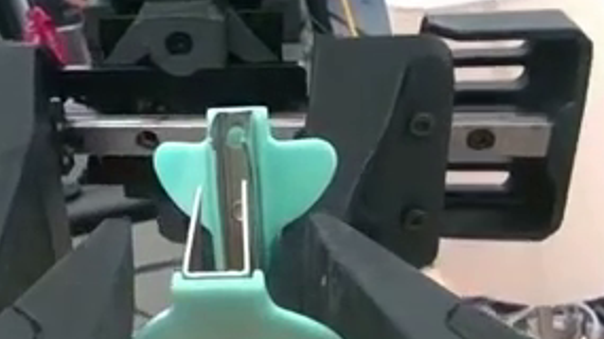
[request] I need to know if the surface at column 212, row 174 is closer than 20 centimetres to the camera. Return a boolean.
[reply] True
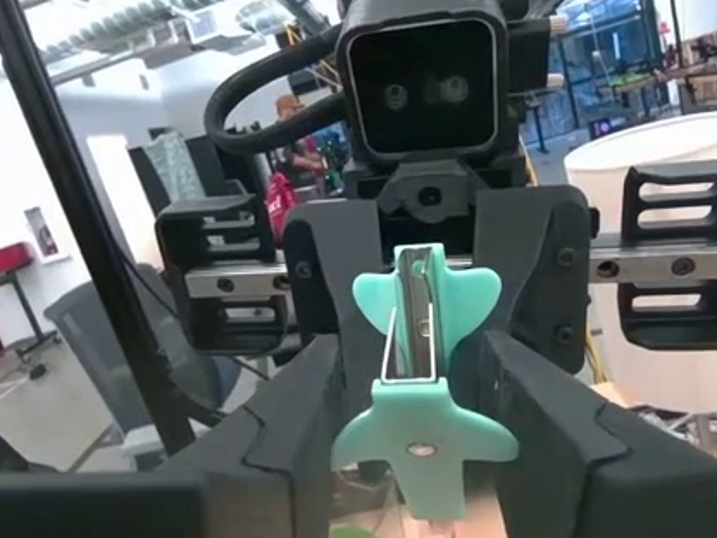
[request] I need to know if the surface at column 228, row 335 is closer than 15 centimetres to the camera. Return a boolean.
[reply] False
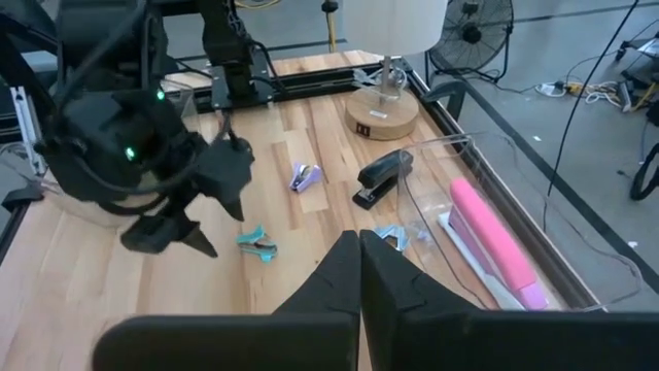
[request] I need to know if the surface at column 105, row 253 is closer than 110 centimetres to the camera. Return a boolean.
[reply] True
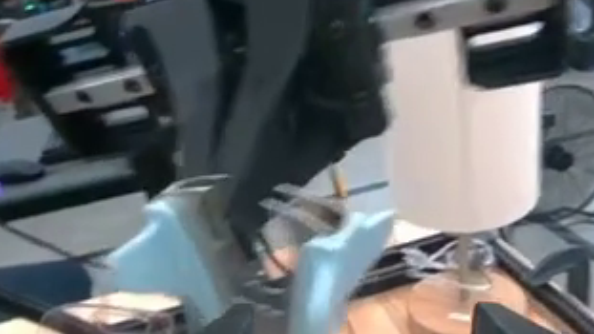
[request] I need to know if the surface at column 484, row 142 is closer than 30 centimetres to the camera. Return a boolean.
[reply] False
